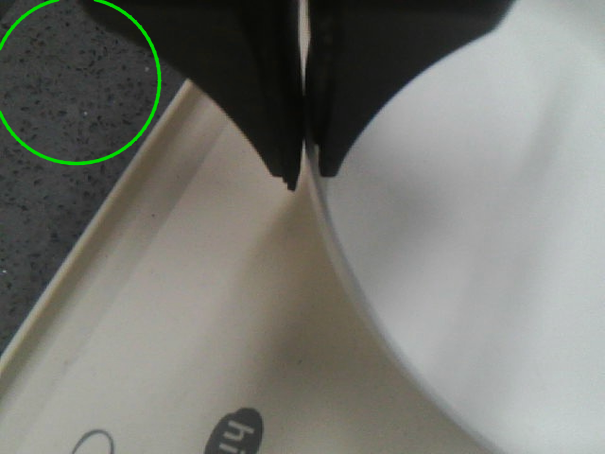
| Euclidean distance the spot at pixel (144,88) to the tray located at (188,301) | 84 mm. |
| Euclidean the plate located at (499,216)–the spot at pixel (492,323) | 44 mm. |
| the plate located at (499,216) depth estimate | 192 mm. |
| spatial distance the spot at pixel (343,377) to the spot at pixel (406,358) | 26 mm. |
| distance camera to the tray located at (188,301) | 176 mm. |
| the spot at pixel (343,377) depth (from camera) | 179 mm. |
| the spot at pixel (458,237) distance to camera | 188 mm. |
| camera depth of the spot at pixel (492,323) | 187 mm. |
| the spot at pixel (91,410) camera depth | 168 mm. |
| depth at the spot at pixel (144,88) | 181 mm. |
